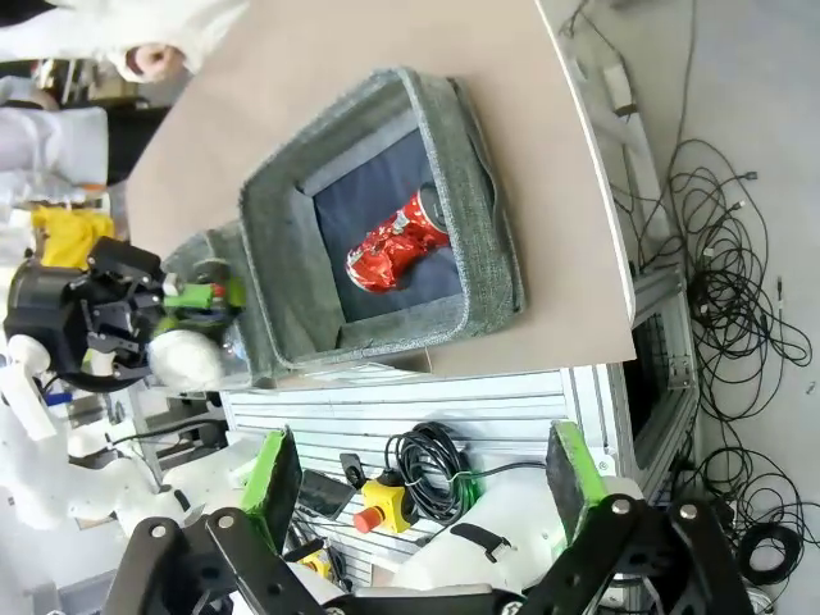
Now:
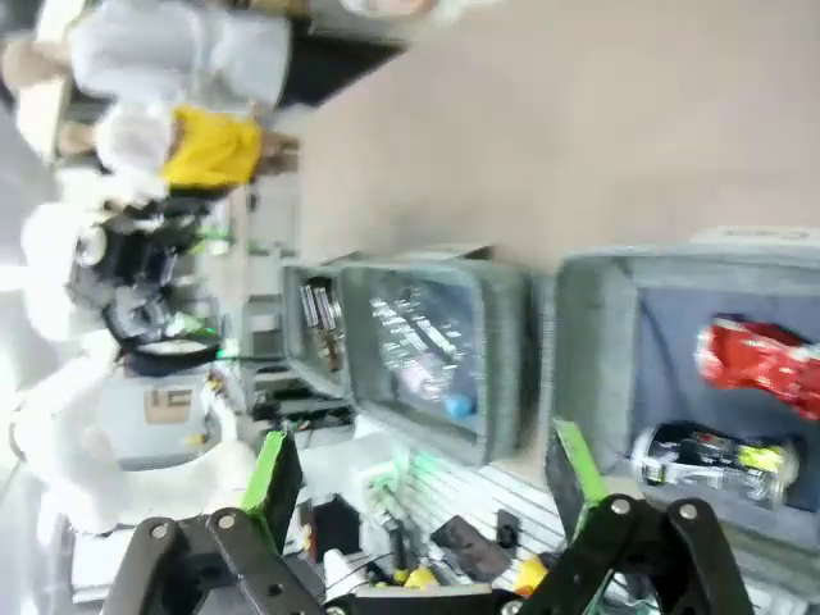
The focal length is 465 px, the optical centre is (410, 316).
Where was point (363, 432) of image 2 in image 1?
[234, 442]
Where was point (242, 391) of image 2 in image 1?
[149, 465]
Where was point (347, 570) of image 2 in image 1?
hidden
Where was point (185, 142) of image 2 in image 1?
[47, 246]
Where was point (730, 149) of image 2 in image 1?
[344, 74]
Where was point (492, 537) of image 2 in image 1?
[343, 481]
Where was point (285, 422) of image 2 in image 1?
hidden
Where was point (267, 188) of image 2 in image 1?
hidden
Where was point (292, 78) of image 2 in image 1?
[114, 156]
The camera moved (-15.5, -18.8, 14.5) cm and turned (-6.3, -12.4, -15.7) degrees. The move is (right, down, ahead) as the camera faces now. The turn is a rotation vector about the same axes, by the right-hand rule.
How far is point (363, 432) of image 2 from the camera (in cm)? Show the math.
Match in image 1: (234, 442)
Lens distortion: too large to triangulate
Depth: about 113.5 cm
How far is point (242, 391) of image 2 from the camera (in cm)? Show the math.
Match in image 1: (149, 465)
Lens distortion: too large to triangulate
Depth: about 233.9 cm
